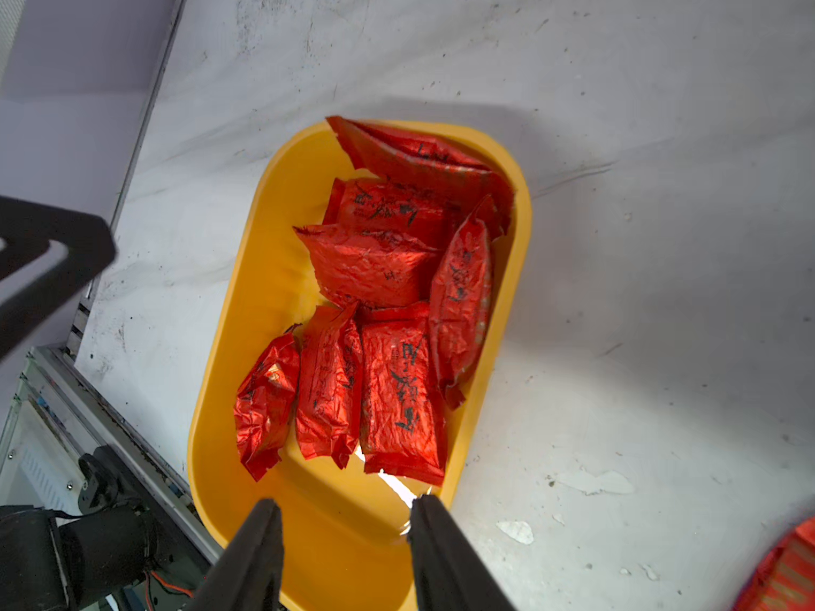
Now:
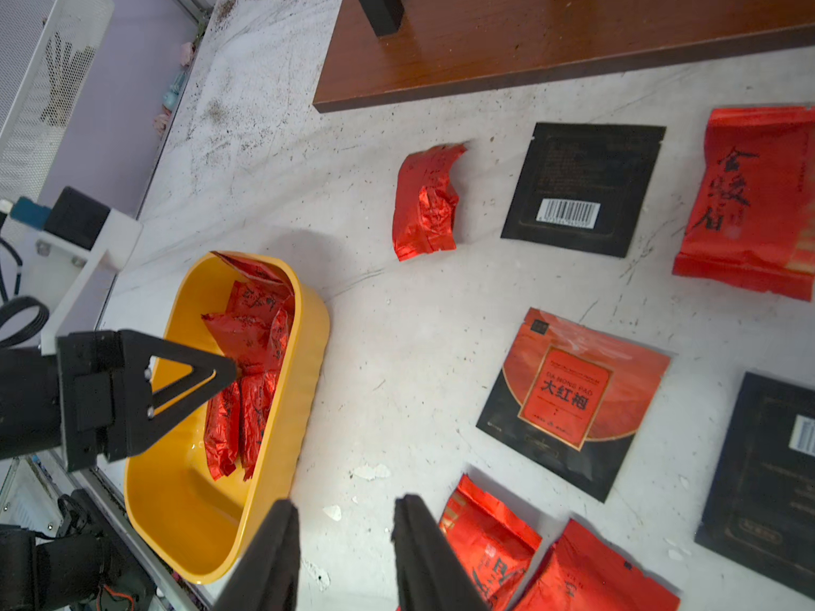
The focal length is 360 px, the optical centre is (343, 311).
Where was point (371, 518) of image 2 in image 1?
[592, 549]
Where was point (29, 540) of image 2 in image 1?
[47, 523]
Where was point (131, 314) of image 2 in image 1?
[160, 227]
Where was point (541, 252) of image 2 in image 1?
out of view
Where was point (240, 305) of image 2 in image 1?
[348, 216]
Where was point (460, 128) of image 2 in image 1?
out of view
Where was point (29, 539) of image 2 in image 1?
[46, 521]
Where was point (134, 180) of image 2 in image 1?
[144, 42]
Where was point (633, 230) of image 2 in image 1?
out of view
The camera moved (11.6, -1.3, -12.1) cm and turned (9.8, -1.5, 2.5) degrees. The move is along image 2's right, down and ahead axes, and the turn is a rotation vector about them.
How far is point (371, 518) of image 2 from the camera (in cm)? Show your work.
Match in image 1: (592, 549)
Lens distortion: small, but non-square pixels can throw off triangulation
Estimated depth ≈ 27.9 cm
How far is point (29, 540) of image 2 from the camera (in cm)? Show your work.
Match in image 1: (47, 523)
Lens distortion: small, but non-square pixels can throw off triangulation
Estimated depth ≈ 36.3 cm
